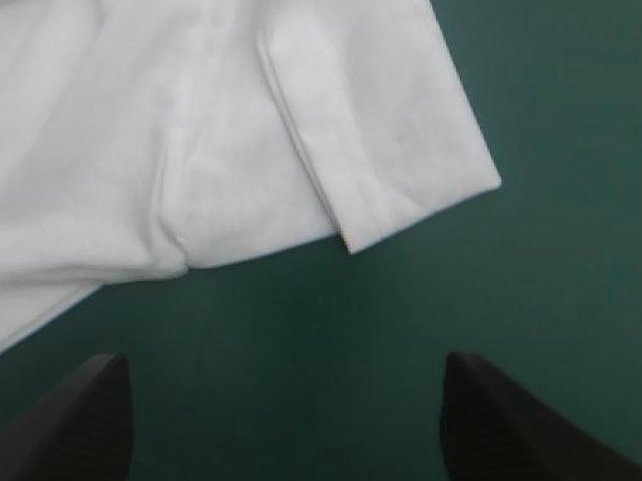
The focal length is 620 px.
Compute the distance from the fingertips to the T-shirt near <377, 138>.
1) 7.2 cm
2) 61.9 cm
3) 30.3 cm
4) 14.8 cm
4
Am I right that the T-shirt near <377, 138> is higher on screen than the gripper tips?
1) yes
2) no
1
